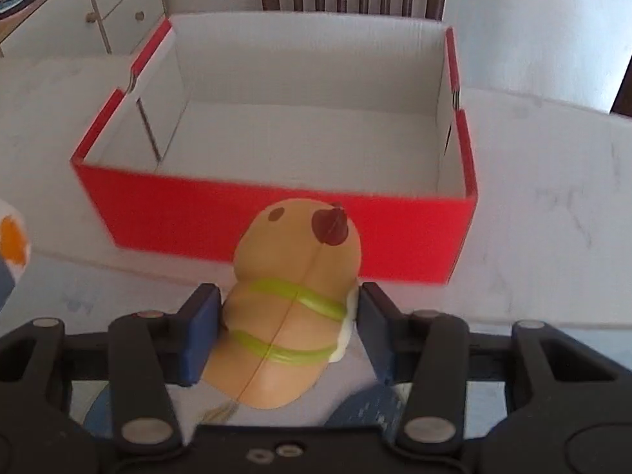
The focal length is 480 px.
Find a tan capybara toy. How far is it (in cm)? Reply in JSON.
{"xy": [288, 312], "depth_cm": 13.0}
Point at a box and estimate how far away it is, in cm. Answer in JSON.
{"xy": [238, 114], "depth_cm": 50.5}
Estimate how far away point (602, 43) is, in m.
1.04
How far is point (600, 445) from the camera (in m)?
0.05
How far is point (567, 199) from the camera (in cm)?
40.1
